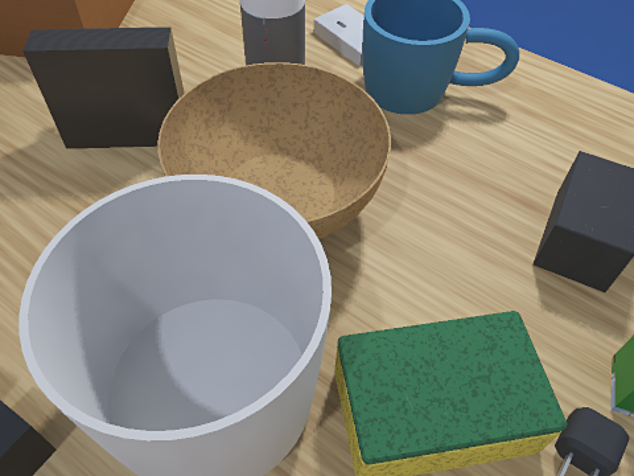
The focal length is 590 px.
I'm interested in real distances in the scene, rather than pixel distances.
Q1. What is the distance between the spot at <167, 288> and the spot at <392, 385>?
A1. 5.3 inches

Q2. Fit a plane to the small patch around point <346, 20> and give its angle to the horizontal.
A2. 3°

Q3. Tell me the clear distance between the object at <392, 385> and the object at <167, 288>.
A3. 0.4 inches

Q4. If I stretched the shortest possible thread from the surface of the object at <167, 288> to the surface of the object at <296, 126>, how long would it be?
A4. 0.3 inches

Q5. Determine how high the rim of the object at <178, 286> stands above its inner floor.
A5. 3.8 inches

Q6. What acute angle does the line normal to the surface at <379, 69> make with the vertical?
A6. 86°

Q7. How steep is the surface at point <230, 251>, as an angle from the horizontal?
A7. 86°

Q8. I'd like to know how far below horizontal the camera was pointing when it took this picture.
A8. 53°

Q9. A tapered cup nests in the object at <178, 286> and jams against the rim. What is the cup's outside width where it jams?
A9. 4.5 inches

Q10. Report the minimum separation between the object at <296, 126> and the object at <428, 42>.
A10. 1.8 inches

